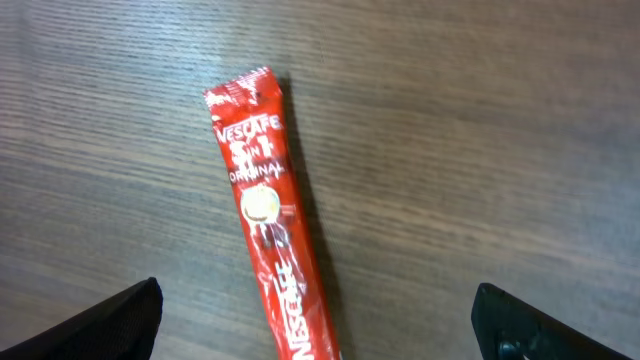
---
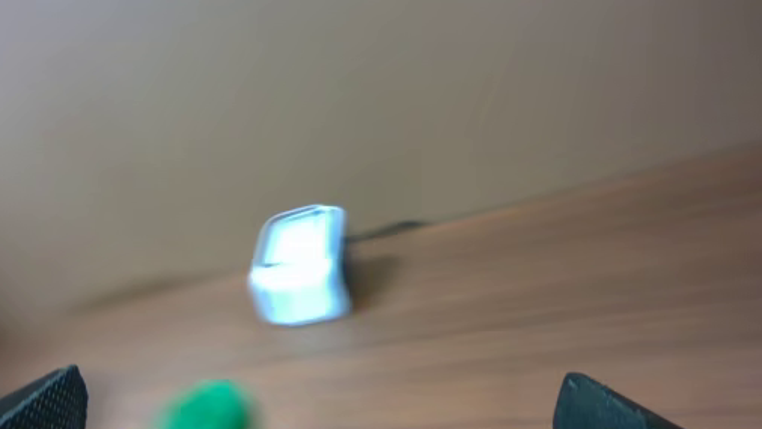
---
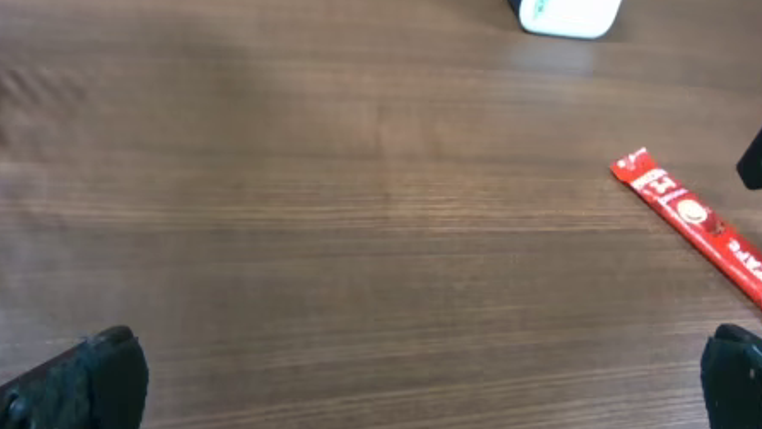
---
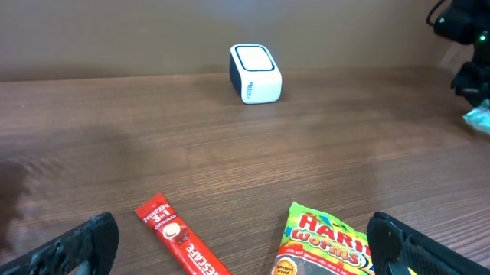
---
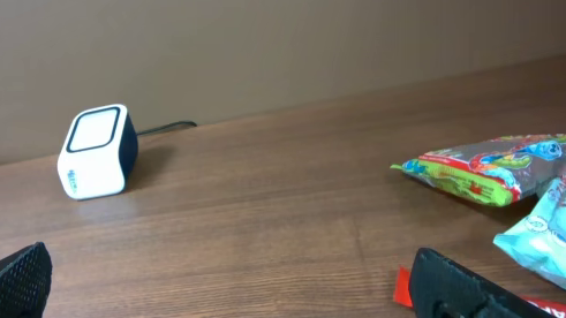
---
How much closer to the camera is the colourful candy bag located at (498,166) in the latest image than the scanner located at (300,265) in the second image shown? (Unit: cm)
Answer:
24.0 cm
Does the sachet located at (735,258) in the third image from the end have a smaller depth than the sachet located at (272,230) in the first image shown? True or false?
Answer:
false
